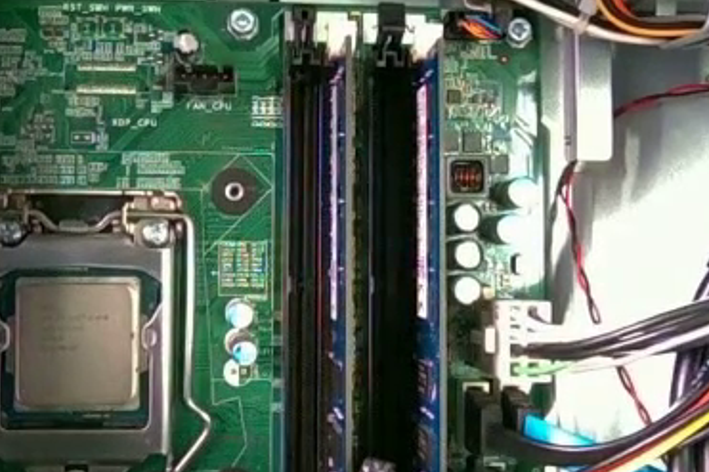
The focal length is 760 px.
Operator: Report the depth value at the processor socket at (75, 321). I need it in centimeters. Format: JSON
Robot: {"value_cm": 18.3}
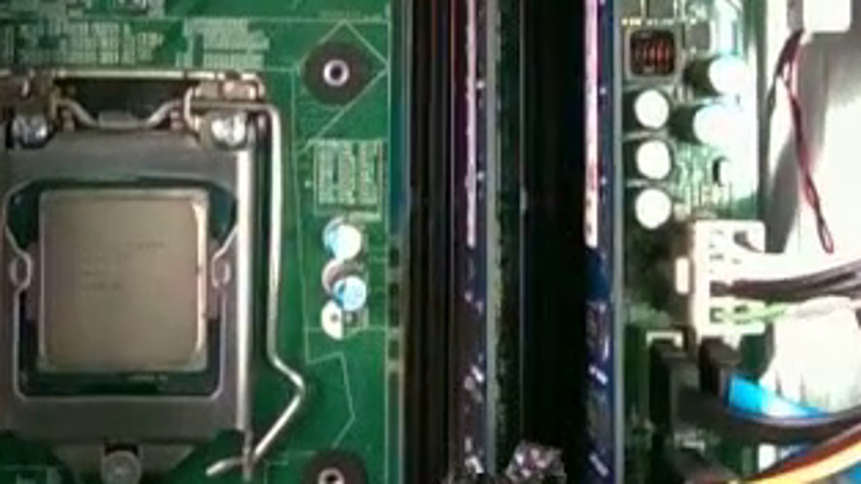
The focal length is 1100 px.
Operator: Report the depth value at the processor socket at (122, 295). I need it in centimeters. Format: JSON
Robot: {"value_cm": 19.4}
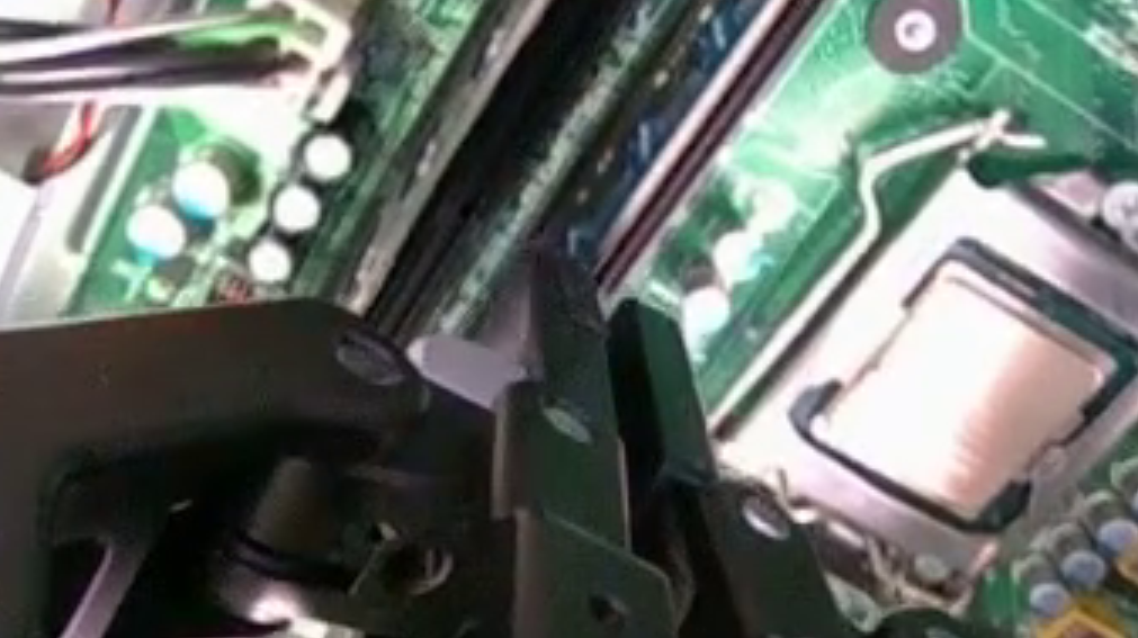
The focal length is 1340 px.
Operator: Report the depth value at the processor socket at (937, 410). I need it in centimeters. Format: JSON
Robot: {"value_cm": 19.2}
